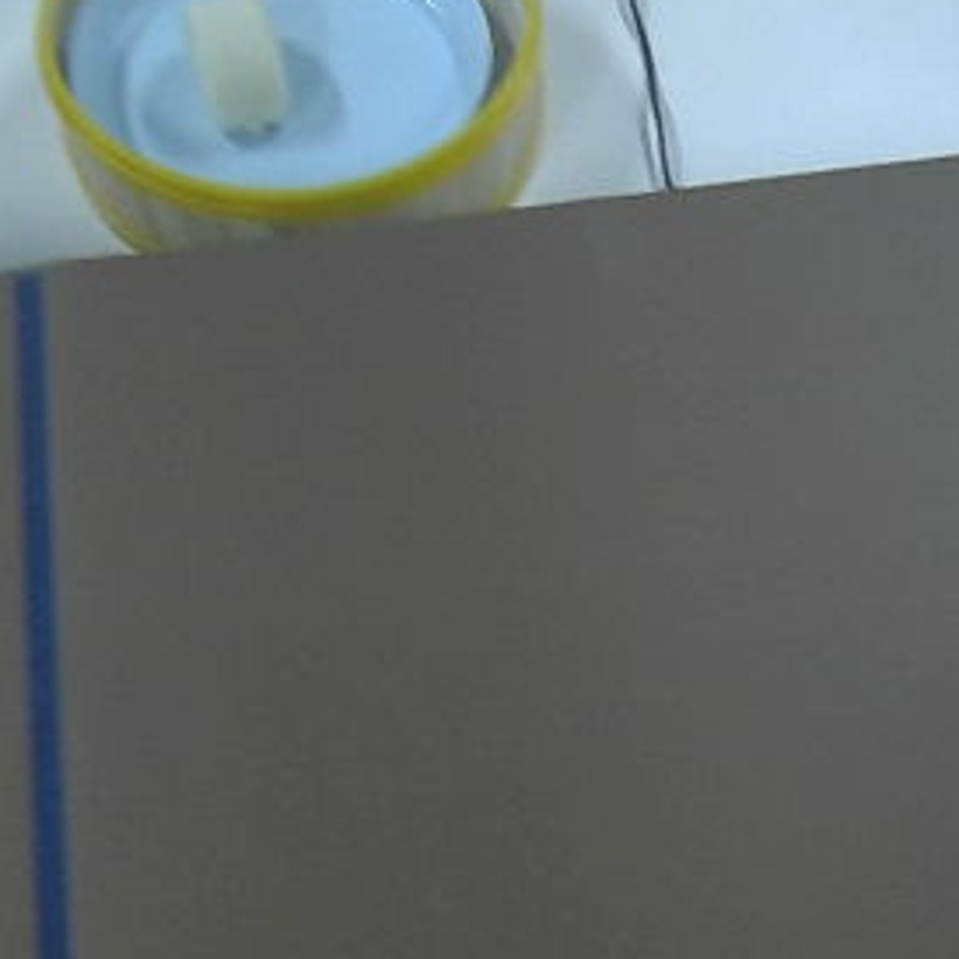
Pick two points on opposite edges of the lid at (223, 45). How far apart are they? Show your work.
True size ≈ 17.8 cm
Opposite edges: (64, 45), (491, 45)
Apparent size = 491 - 64 = 427 px
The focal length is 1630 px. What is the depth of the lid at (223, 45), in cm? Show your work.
Distance = focal length · true size / apparent size = 1630 · 17.8 / 427 = 67.9 cm
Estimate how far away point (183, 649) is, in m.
0.530
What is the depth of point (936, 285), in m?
0.613
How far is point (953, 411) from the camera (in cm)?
59.1
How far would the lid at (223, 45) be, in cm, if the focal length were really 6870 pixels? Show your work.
Distance = focal length · true size / apparent size = 6870 · 17.8 / 427 = 286.4 cm
